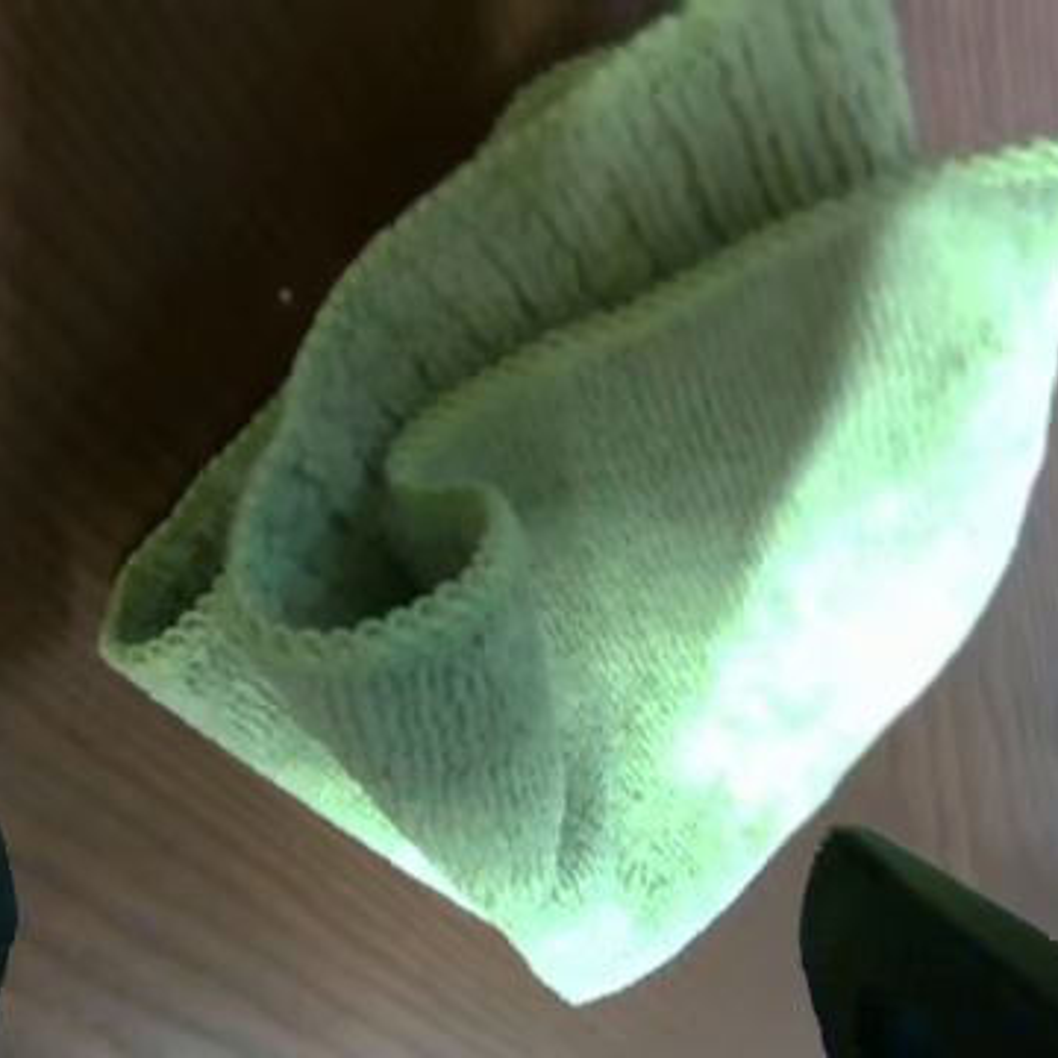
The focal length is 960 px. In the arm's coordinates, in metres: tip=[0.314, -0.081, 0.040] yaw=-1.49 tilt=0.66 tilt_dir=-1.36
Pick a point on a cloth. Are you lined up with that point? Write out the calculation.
Cloth: at (686, 501)
Spot straight below the gripper: (253, 742)
Gap right in the image ≈ 0.057 m
Gap up in the image ≈ 0.024 m
Image right, in the arm's axes = (cos(yaw), sin(yaw)) = (cos(-1.49), sin(-1.49)) = (0.081, -0.997)
Image up, in the arm's axes = (-sin(yaw), cos(yaw)) = (0.997, 0.081)
Move = gap right × image right + gap up × image up = 0.057 × (0.081, -0.997) + 0.024 × (0.997, 0.081) = (0.029, -0.055) m
Goal = tip + move = (0.314, -0.081) + (0.029, -0.055) = (0.343, -0.136) m
Length of the move = √(0.029² + (-0.055)²) = 0.062 m
Lined up (within 0.02 m)? 0.062 ≥ 0.02, so no
